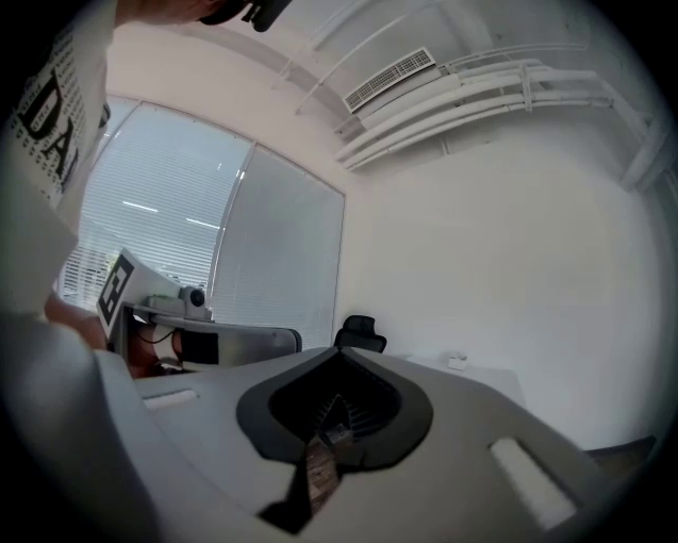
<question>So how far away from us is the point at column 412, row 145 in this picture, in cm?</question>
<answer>152.6 cm</answer>
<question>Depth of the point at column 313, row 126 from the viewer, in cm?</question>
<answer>148.7 cm</answer>
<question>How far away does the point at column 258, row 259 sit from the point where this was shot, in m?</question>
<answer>1.149 m</answer>
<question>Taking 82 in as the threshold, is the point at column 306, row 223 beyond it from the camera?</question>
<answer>No</answer>
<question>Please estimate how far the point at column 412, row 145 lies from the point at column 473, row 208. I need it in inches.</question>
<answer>44.1 in</answer>
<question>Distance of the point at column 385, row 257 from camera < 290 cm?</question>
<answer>Yes</answer>
